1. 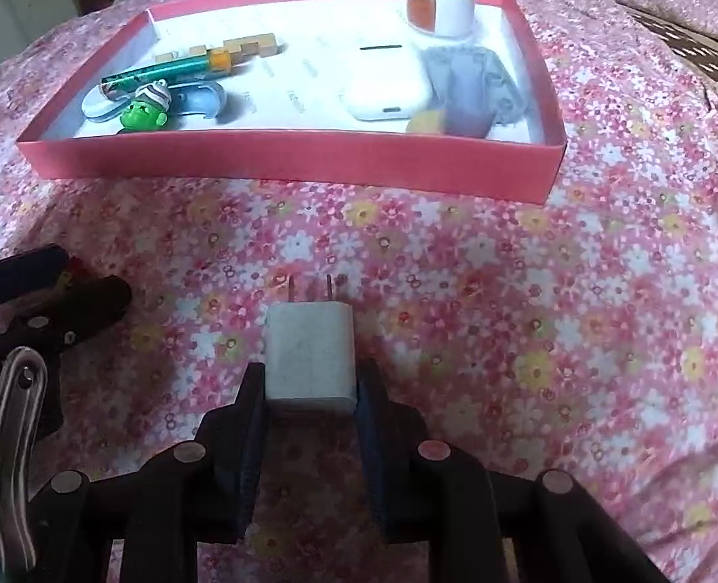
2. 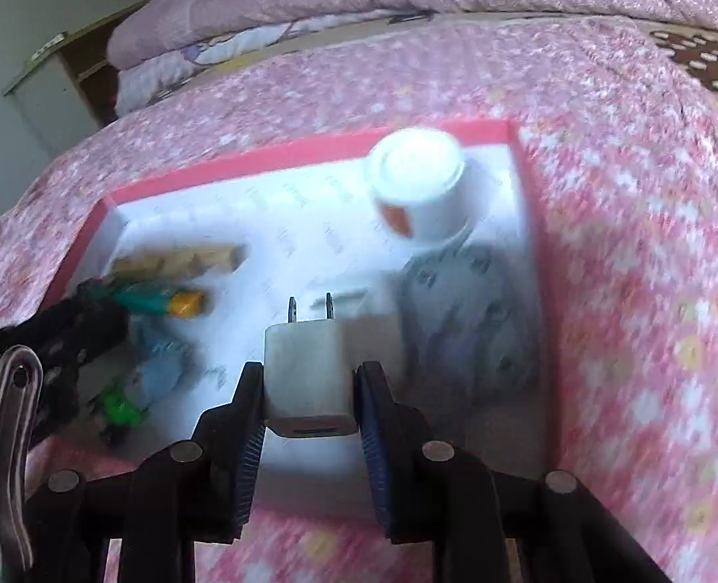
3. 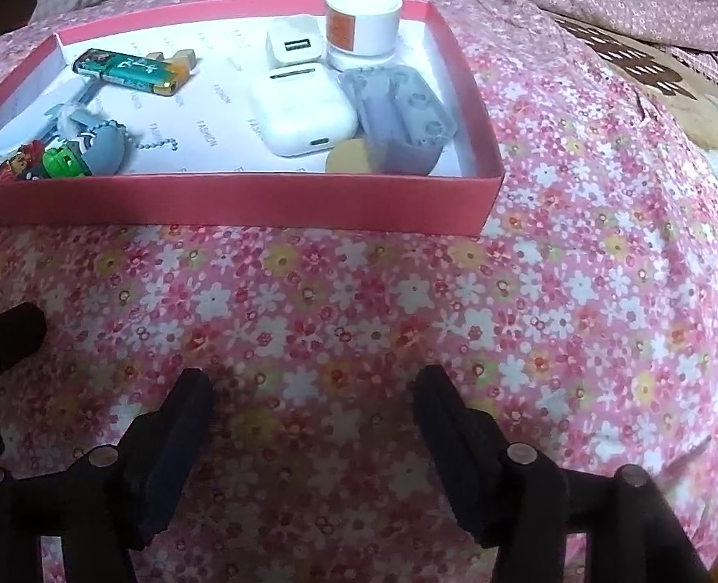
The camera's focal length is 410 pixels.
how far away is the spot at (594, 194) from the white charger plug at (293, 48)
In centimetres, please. 16.0 cm.
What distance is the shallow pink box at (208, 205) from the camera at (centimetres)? 13.9 cm.
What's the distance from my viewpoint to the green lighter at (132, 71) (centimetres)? 18.4 cm.
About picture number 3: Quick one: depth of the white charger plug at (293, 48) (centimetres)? 17.2 cm.
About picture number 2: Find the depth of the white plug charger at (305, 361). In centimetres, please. 11.2 cm.
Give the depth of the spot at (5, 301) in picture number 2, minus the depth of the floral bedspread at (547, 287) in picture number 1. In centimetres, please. 13.2 cm.
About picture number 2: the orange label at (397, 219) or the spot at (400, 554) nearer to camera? The spot at (400, 554).
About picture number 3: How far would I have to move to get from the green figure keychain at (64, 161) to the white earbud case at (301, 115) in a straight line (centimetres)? 11.1 cm.
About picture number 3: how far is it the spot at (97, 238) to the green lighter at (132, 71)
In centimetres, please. 11.3 cm.
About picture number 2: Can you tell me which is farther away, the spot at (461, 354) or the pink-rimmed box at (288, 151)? The pink-rimmed box at (288, 151).
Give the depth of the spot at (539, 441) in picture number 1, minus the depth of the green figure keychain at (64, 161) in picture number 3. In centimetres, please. -3.3 cm.
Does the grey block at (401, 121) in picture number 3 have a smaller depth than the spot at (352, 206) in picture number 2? Yes.
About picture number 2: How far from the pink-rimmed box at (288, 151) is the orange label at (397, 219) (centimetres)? 9.2 cm.
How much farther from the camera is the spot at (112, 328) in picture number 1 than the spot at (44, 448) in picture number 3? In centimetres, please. 4.0 cm.
